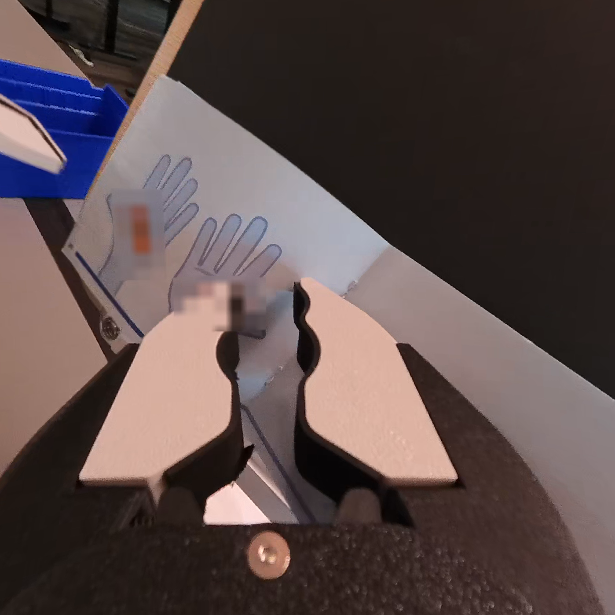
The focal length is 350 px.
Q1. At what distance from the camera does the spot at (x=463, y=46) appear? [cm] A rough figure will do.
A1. around 14 centimeters

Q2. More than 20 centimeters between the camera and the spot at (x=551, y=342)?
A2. no

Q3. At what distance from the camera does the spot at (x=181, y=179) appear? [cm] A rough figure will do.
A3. around 17 centimeters

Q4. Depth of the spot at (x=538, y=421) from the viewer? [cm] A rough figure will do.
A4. around 13 centimeters

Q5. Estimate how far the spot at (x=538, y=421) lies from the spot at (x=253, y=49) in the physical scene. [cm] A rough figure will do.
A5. around 19 centimeters

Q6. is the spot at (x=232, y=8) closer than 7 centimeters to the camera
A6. no

